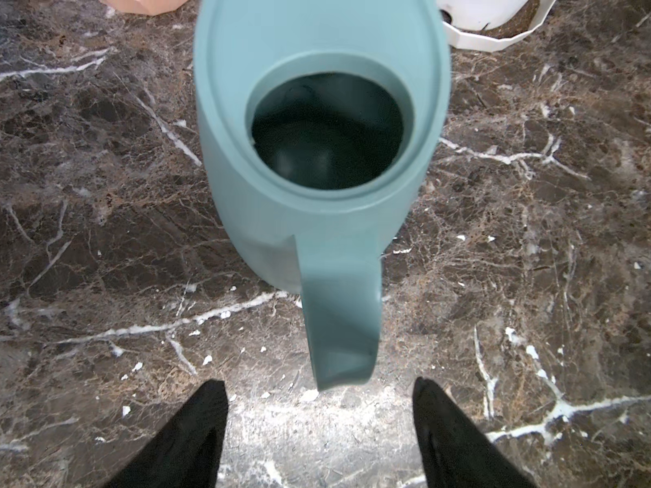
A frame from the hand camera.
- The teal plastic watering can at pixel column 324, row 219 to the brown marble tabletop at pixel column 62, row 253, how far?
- 0.260 m
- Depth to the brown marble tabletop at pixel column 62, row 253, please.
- 0.222 m
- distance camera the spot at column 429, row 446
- 0.086 m
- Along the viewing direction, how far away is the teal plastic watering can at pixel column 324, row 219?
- 0.082 m
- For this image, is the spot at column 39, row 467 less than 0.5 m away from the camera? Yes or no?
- yes
